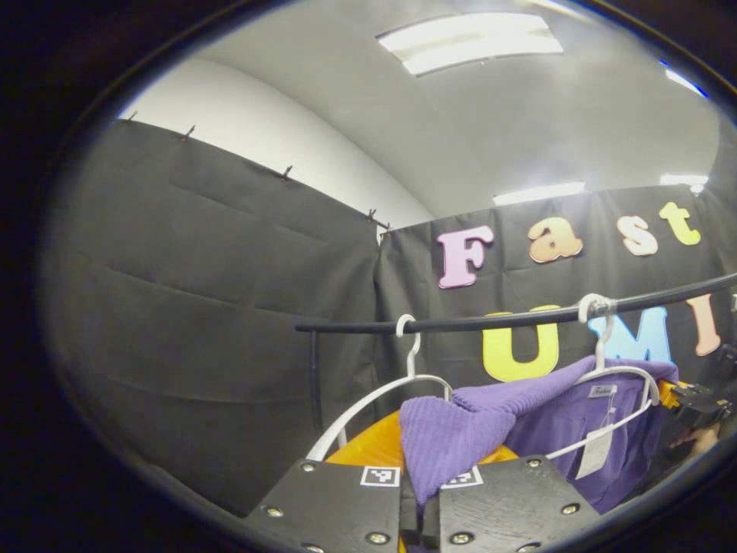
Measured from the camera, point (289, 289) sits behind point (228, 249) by 136 mm.
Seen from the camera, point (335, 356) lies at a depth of 937 mm.
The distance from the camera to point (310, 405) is 782 mm.
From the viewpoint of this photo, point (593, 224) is 665 mm away.
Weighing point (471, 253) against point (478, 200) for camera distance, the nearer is point (471, 253).
